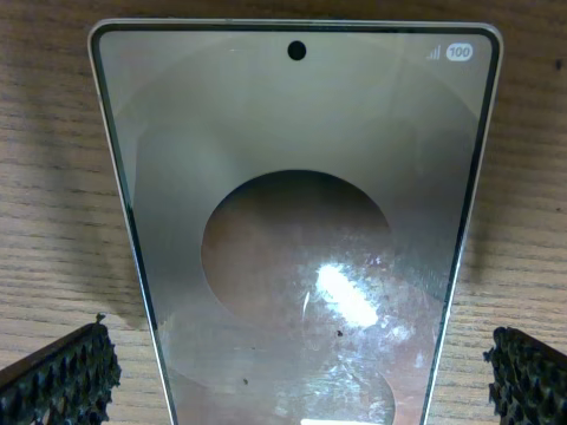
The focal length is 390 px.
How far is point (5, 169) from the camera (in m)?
0.09
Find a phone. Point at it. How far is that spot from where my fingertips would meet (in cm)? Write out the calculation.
Where the fingertips would meet: at (309, 348), depth: about 9.5 cm
Phone: at (298, 128), depth: about 7.9 cm
Ahead = object depth - fingertip depth = 7.9 - 9.5 = -1.6 cm
Right of the fingertips: about -0.2 cm
Down from the fingertips: about -5.1 cm
Total distance = sqrt(ahead^2 + right^2 + down^2) = sqrt((-1.6)^2 + (-0.2)^2 + (-5.1)^2) = 5.3 cm
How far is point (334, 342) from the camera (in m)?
0.10
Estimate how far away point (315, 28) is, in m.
0.07
